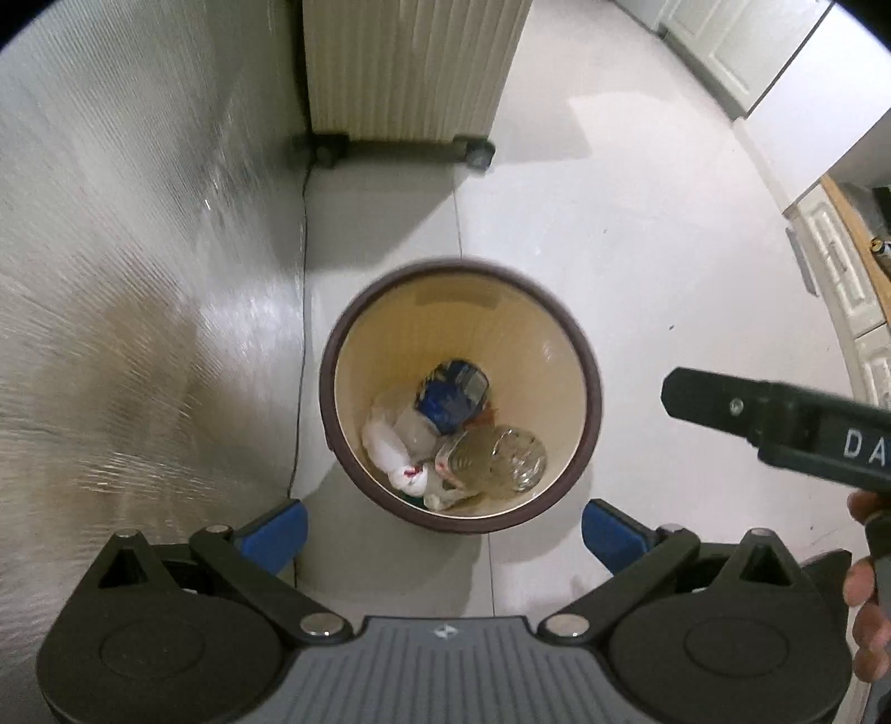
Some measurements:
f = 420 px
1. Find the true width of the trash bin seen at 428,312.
247 mm
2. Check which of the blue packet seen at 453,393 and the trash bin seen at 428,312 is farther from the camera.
The blue packet lies farther out.
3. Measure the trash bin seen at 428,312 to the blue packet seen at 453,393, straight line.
Somewhere around 126 mm.
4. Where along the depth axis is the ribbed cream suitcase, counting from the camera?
Roughly 511 mm from the viewpoint.
